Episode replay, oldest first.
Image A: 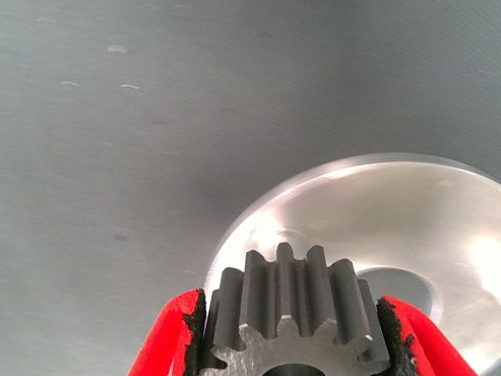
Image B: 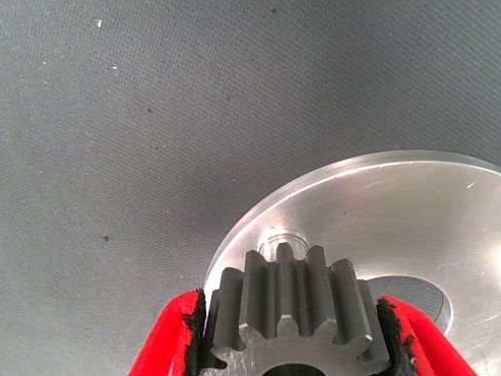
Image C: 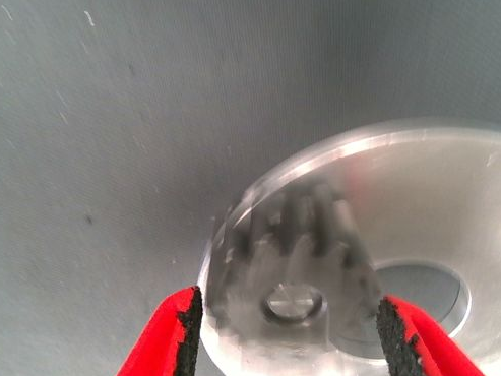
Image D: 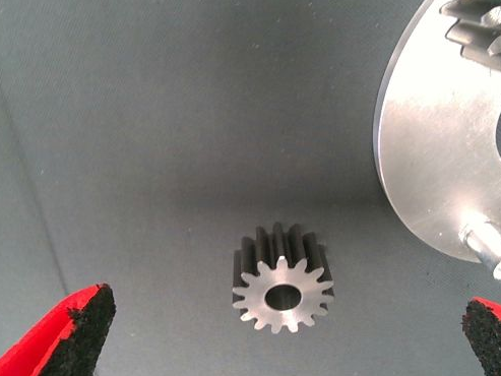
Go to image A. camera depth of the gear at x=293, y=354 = 75mm
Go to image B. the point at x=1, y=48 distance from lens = 103mm
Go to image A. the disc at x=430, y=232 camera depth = 137mm
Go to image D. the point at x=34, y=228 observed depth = 170mm
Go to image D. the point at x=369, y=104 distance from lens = 146mm
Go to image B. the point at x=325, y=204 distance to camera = 117mm
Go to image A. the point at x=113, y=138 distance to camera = 129mm
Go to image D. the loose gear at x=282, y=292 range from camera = 162mm
